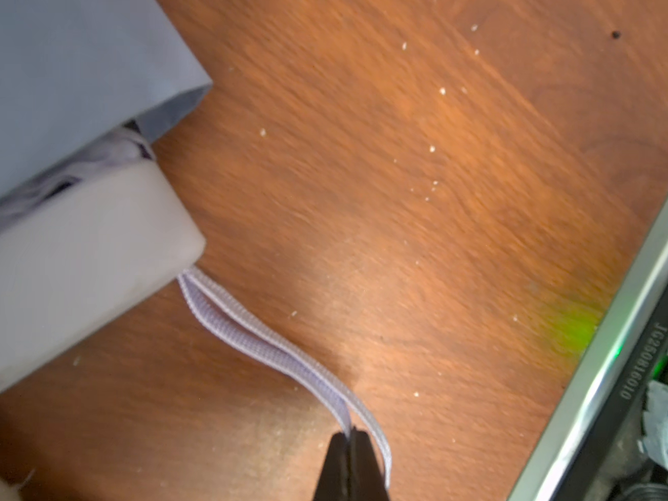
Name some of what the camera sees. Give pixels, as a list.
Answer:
- lavender sleeve (0, 64)

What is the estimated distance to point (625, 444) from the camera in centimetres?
13.3

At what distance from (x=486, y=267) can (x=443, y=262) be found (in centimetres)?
1.8

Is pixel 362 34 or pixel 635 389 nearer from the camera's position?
pixel 362 34

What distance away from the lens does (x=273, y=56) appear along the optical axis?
3.75 inches

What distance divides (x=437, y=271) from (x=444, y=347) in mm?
26

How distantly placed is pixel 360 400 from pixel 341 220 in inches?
2.25

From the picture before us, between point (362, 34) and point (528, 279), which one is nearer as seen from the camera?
point (362, 34)

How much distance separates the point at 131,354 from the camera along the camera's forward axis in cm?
9.7

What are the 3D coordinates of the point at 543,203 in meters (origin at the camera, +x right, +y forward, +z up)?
(0.078, 0.123, 0.016)

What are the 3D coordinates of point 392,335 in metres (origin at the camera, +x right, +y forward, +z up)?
(0.020, 0.116, -0.027)

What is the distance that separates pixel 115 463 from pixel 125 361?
0.029 metres

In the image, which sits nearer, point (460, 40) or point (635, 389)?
point (460, 40)

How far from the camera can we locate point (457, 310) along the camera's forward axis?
0.121 meters

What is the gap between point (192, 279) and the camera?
97mm

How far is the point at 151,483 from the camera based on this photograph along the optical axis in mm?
105

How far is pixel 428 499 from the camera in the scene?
0.432ft

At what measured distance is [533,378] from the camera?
13.4 cm
